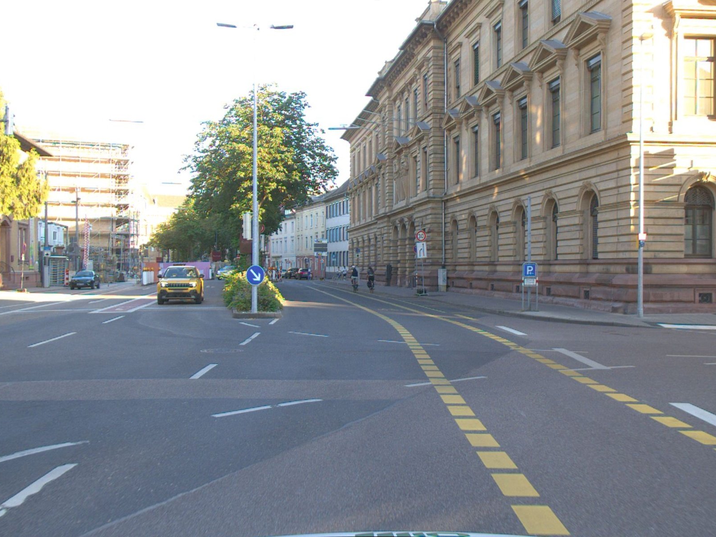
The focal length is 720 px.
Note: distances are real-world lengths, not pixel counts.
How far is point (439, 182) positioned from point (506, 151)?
10.4m

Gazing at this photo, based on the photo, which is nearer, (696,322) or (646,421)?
(646,421)

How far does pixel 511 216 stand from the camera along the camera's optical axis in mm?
34960

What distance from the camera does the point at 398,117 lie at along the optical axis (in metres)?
58.3

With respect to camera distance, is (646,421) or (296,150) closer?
(646,421)

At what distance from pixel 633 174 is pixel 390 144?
122 ft

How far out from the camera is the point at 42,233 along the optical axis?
66609 mm

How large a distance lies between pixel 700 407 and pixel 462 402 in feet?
8.87

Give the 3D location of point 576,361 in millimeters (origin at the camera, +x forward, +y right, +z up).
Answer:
(12280, 3736, -1515)

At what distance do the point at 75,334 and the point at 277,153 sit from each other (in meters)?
18.4

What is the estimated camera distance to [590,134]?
27929 mm

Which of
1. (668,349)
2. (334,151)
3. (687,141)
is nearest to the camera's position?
(668,349)

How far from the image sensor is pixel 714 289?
962 inches

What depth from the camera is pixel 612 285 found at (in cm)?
2541

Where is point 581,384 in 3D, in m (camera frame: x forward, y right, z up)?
(9.78, 3.05, -1.51)

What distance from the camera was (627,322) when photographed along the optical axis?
870 inches

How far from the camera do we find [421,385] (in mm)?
9673

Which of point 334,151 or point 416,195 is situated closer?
point 334,151

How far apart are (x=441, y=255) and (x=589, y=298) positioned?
19.3m

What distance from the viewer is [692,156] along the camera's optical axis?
24.4m

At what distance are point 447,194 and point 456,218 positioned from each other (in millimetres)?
2633

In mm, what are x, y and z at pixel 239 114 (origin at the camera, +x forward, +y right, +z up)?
(34504, -5627, 6996)

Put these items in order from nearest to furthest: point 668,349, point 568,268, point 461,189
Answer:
point 668,349 → point 568,268 → point 461,189
